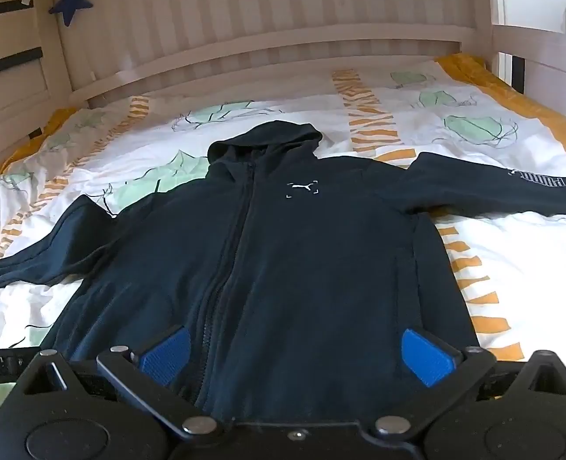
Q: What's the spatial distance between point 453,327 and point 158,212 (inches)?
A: About 18.0in apart.
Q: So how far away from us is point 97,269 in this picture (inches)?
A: The depth is 15.4in.
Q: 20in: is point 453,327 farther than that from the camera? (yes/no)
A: No
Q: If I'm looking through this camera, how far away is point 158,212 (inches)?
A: It's about 20.0in away.
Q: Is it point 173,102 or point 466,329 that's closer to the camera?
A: Pretty sure it's point 466,329.
